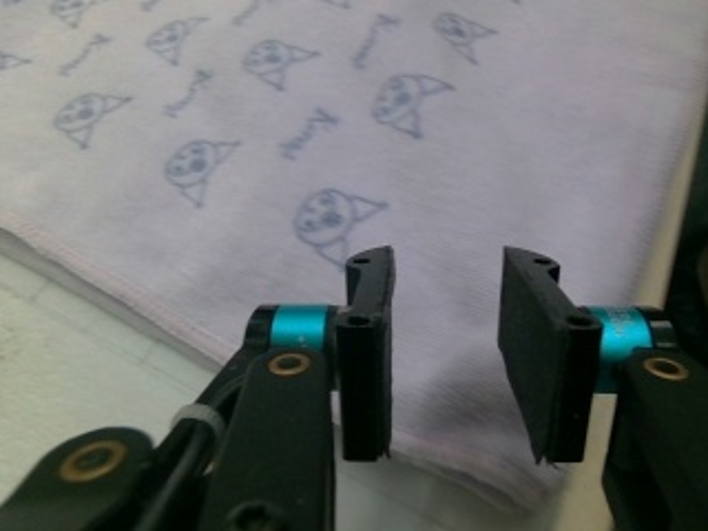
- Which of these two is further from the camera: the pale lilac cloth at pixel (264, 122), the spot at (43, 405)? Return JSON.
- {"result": "pale lilac cloth at pixel (264, 122)"}
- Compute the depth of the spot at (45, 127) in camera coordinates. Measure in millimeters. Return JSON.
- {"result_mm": 207}
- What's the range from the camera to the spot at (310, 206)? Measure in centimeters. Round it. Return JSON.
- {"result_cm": 17}
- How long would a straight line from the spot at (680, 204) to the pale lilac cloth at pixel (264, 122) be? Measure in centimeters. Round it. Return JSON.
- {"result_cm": 16}
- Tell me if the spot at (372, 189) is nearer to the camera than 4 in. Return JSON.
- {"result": false}
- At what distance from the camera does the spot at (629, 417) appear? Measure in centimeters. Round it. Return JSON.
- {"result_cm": 6}
